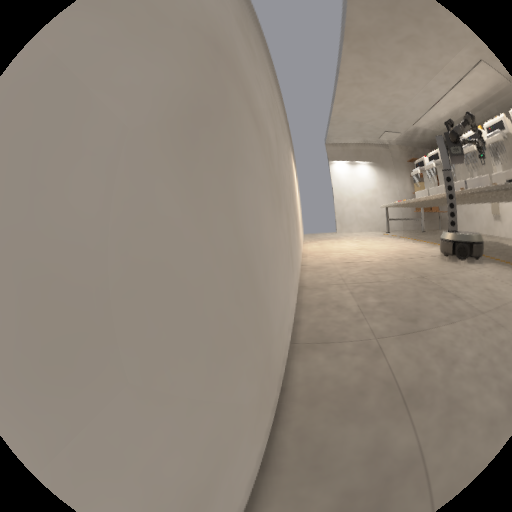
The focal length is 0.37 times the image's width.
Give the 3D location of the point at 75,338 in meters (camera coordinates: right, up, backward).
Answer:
(-0.053, -0.024, -0.033)

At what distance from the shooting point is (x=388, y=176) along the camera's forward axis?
4.83 metres

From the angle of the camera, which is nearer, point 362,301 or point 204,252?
point 204,252

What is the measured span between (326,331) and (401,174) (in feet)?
22.74

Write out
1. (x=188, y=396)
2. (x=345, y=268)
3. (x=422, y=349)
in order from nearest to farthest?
(x=188, y=396) < (x=422, y=349) < (x=345, y=268)

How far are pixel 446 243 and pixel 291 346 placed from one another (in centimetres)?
191.9

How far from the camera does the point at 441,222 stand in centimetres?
444.9

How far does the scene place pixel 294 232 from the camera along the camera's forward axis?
3.425 ft

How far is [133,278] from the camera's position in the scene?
0.200 feet

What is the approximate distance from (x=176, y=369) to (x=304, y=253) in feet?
7.85

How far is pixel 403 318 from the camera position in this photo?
22.09 inches

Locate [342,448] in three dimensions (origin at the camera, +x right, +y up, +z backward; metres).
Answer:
(0.157, -0.350, -0.186)

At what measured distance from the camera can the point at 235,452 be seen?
0.12 meters

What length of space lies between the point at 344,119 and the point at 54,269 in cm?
545.4

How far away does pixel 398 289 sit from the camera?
2.728 feet

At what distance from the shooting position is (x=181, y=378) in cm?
7.8

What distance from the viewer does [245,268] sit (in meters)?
0.19

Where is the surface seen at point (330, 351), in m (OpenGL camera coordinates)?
(0.230, -0.295, -0.499)

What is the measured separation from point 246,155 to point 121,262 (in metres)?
0.21

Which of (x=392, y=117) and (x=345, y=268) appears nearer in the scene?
(x=345, y=268)

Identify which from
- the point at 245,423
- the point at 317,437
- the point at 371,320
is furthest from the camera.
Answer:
the point at 371,320

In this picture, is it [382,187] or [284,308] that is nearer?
[284,308]

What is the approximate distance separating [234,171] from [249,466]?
371mm
